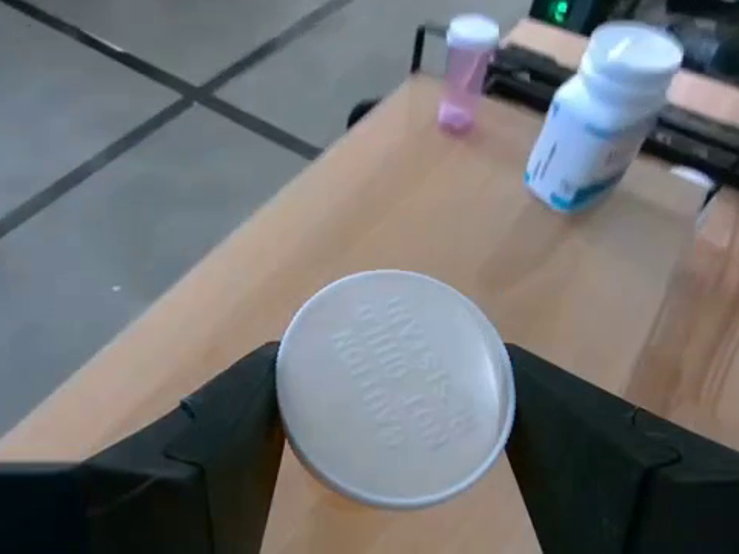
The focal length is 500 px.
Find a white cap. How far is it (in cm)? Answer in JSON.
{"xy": [294, 405], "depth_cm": 8.8}
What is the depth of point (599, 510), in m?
0.069
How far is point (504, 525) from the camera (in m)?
0.178
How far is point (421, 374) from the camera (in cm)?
9.0
